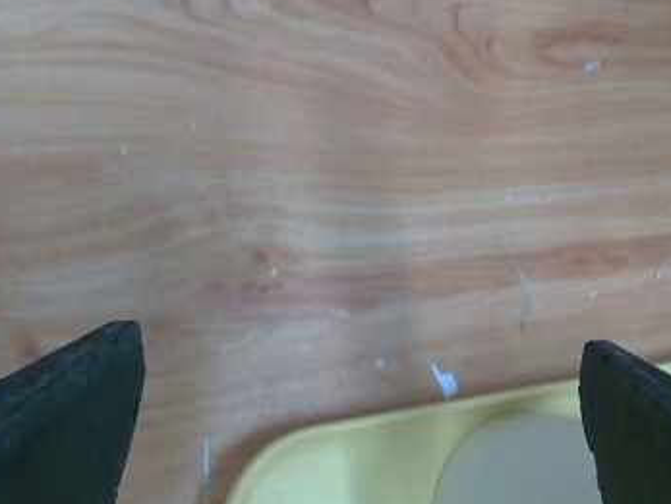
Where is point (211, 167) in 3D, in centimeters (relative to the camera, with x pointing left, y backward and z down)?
(4.2, -26.0, -2.9)

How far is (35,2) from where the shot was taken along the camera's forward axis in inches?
9.63

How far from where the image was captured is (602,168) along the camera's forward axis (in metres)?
0.327

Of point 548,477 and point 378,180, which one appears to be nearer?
point 548,477

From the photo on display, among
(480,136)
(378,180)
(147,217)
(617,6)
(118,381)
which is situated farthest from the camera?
(617,6)

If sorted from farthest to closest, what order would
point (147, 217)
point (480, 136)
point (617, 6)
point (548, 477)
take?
point (617, 6) → point (480, 136) → point (147, 217) → point (548, 477)

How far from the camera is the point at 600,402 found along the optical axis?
0.436 ft

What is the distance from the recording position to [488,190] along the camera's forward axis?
0.991ft

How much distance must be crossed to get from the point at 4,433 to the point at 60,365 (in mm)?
24

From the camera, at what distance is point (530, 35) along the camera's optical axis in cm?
32.2

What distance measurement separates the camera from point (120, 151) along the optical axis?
0.249 m

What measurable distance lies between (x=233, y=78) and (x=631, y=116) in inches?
7.27

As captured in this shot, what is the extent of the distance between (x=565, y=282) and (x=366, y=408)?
0.104 m

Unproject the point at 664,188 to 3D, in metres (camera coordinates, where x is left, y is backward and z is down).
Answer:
(-0.151, -0.340, -0.029)

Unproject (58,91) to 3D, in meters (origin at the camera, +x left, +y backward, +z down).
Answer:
(0.088, -0.244, -0.051)

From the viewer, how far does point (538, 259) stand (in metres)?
0.307

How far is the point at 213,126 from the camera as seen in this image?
0.860 feet

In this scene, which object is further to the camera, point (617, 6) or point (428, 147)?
point (617, 6)

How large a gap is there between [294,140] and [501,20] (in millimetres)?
112

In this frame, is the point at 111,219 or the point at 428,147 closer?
the point at 111,219

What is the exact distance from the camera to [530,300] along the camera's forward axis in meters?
0.302

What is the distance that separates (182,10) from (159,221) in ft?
0.246

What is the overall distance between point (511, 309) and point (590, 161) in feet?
0.261
